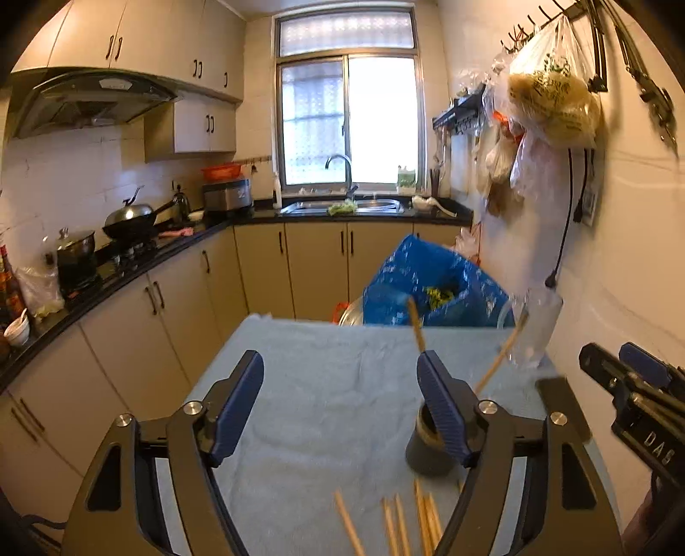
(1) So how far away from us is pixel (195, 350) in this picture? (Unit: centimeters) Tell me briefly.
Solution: Maybe 122 cm.
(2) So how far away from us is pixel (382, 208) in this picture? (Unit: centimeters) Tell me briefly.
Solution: Maybe 153 cm.
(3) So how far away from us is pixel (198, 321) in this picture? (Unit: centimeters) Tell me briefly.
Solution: Maybe 125 cm.
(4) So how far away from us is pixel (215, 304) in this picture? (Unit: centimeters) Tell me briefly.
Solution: Maybe 140 cm.
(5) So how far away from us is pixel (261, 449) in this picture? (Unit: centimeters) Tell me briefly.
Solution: Maybe 30 cm.
